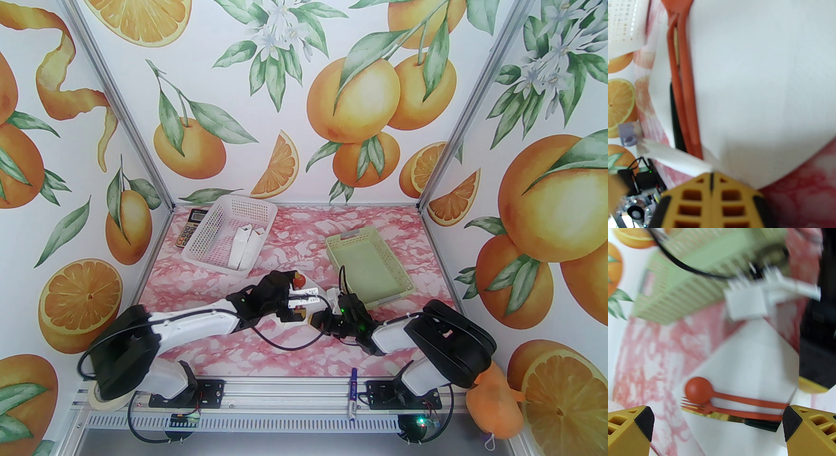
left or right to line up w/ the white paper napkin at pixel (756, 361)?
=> right
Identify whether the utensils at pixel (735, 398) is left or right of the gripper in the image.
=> right
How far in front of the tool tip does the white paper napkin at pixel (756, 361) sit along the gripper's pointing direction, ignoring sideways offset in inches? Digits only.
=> 3.8
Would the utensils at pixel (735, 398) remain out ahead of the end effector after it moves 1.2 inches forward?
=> yep
